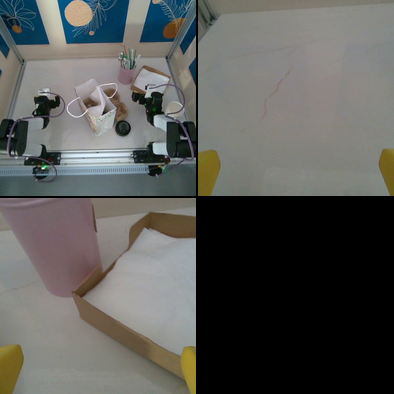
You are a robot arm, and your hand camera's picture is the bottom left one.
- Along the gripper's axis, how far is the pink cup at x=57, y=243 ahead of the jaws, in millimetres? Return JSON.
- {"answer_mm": 122}
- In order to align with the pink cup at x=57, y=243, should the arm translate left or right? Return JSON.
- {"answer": "left"}
